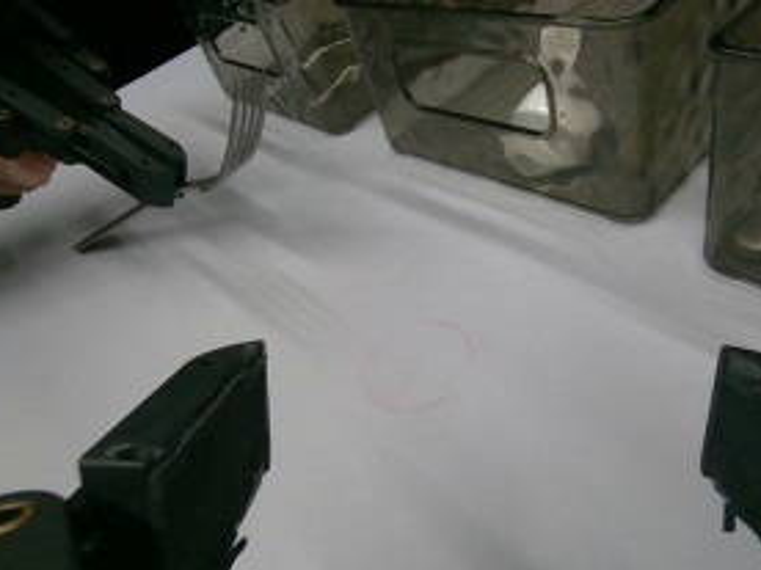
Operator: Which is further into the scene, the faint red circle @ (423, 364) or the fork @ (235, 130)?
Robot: The more distant is the fork.
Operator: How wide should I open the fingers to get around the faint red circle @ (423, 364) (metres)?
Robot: I'd estimate 0.037 metres.
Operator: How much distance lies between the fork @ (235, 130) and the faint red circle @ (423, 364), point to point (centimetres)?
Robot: About 25.1 centimetres.
